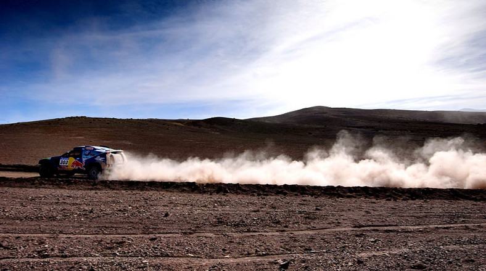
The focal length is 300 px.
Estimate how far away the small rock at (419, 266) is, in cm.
558.6
